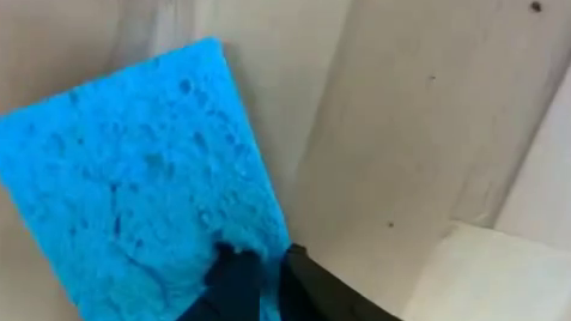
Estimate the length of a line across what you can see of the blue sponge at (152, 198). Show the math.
True size ≈ 6.1 cm
Opposite edges: (39, 244), (260, 156)
Apparent size = √((260 − 39)² + (244 − 156)²) = 238 px
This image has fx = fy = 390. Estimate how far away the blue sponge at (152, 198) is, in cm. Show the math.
Distance from the camera = focal length × true size / apparent size = 390 × 6.1 / 238 = 10.0 cm
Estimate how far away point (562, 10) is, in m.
0.09
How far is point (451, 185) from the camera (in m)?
0.11
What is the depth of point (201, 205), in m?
0.10
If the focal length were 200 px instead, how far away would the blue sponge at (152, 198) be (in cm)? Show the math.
Distance from the camera = focal length × true size / apparent size = 200 × 6.1 / 238 = 5.1 cm
